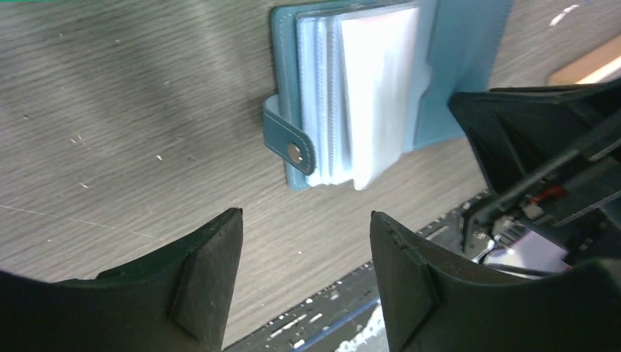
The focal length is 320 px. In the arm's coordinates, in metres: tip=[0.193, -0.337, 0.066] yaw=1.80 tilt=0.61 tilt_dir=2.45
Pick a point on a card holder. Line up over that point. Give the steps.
Card holder: pixel (330, 153)
Where the gripper would land: (265, 172)
Gap right in the picture ≈ 0.034 m
Gap up in the picture ≈ 0.012 m
Picture right, in the arm's axes = (cos(yaw), sin(yaw)) = (cos(1.80), sin(1.80)) = (-0.227, 0.974)
Picture up, in the arm's axes = (-sin(yaw), cos(yaw)) = (-0.974, -0.227)
Move = gap right * picture right + gap up * picture up = 0.034 * (-0.227, 0.974) + 0.012 * (-0.974, -0.227) = (-0.019, 0.030) m
Target = tip + move = (0.193, -0.337) + (-0.019, 0.030) = (0.174, -0.307) m
Distance to move = sqrt((-0.019)^2 + 0.030^2) = 0.036 m
Lined up already (within 0.02 m)? 0.036 >= 0.02, so no
